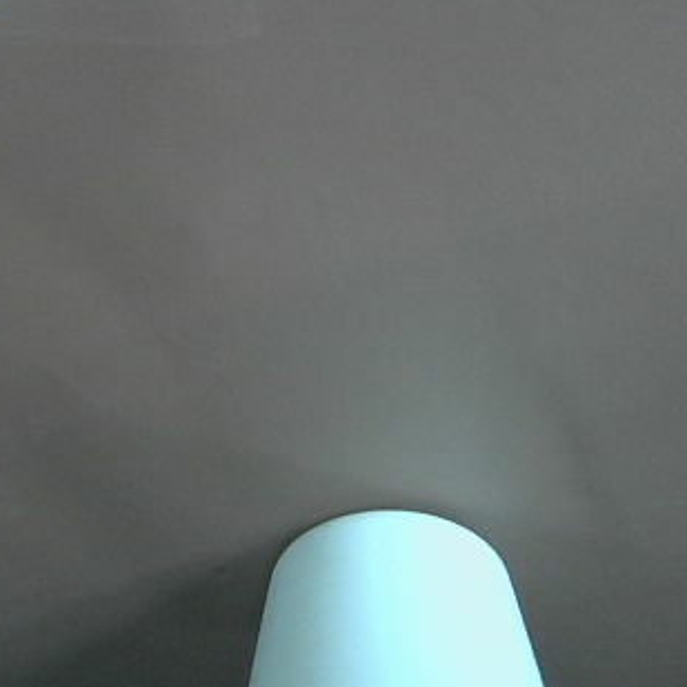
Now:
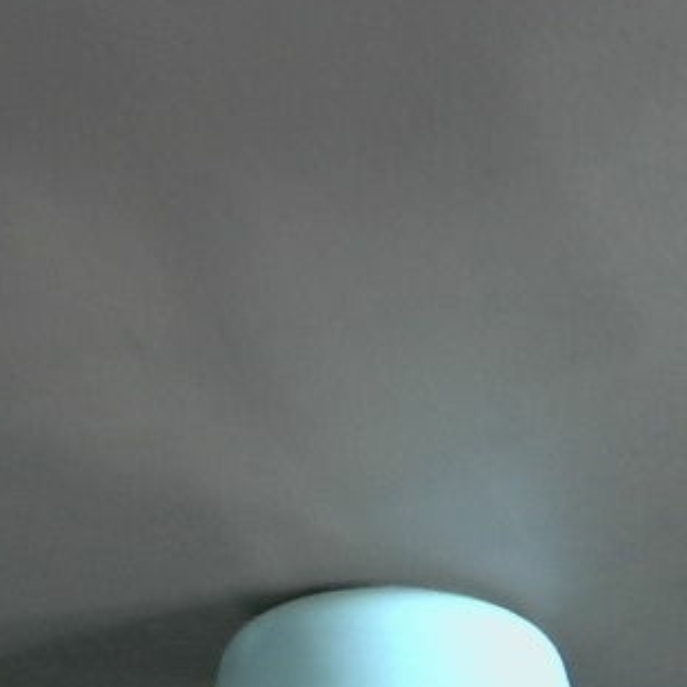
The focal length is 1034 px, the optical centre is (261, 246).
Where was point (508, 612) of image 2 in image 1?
[458, 525]
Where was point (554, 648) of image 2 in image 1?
[501, 560]
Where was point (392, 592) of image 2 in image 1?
[370, 513]
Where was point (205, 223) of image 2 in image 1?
[183, 254]
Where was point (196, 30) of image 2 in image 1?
[154, 150]
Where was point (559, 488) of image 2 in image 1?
[446, 411]
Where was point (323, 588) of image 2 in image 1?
[326, 518]
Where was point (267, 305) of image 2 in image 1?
[229, 301]
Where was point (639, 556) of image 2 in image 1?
[524, 464]
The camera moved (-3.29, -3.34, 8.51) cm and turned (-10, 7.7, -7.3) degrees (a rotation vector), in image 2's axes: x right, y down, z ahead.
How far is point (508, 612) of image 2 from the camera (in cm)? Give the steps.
In image 1: (458, 525)
Lens distortion: small
Without the rotation = (458, 525) rotated by (10, -7.7, 7.3) degrees = (289, 349)
Disparity in y = 349 − 612 = -263 px
Pixels from centre = 349 − 246 = 103 px
Depth = (focal length × move down − pixels from centre × move ahead) / disparity = (1034 × (-3.34) − 103 × 8.51) / (-263) = (-3453.56 − 876.53) / (-263) = -4330.09 / (-263) = 16.5 cm
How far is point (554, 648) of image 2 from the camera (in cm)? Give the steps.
In image 1: (501, 560)
Lens distortion: small
Without the rotation = (501, 560) rotated by (10, -7.7, 7.3) degrees = (324, 385)
Disparity in y = 385 − 648 = -263 px
Pixels from centre = 385 − 246 = 139 px
Depth = (focal length × move down − pixels from centre × move ahead) / disparity = (1034 × (-3.34) − 139 × 8.51) / (-263) = (-3453.56 − 1182.89) / (-263) = -4636.45 / (-263) = 17.6 cm
